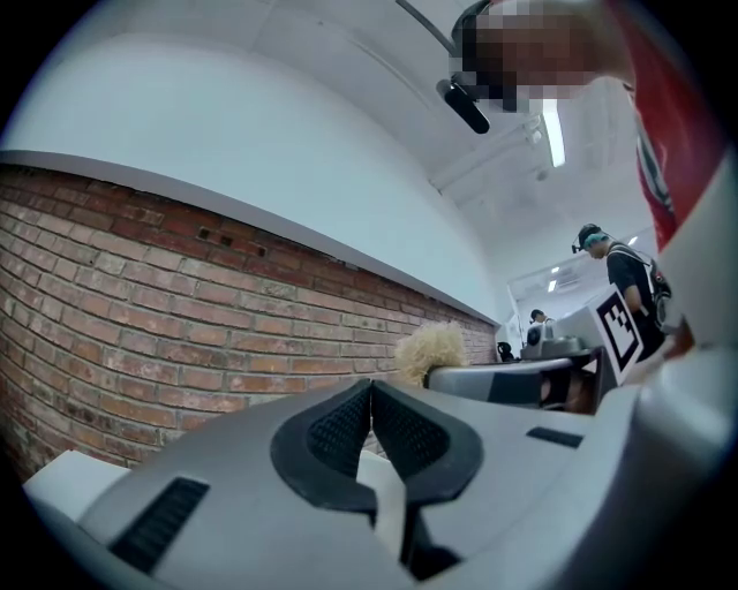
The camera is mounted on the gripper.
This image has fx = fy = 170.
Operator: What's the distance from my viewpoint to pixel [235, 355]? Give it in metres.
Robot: 0.405
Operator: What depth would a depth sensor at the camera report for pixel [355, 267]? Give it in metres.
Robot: 0.803
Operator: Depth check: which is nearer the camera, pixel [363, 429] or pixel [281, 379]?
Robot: pixel [363, 429]
